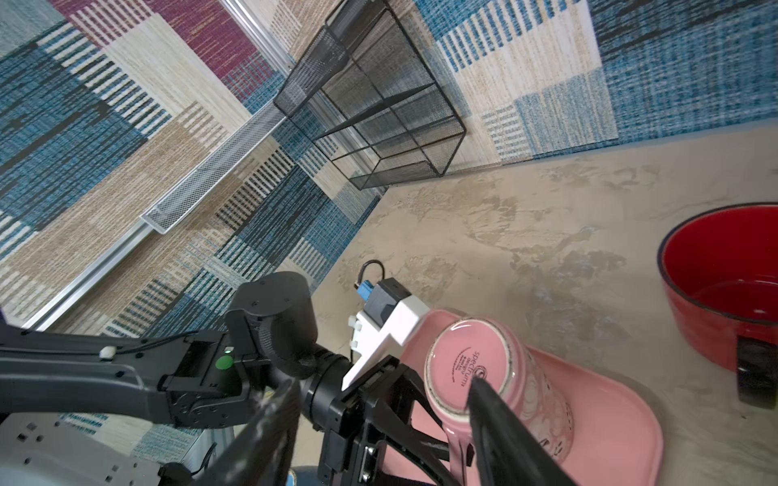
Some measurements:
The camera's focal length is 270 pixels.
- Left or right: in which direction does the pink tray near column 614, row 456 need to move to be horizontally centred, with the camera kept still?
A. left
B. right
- A.
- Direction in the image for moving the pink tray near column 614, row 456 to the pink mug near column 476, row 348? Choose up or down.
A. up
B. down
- A.
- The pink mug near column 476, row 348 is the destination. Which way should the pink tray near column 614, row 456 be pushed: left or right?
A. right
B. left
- B.
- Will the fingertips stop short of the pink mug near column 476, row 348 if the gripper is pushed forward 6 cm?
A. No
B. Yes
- B.
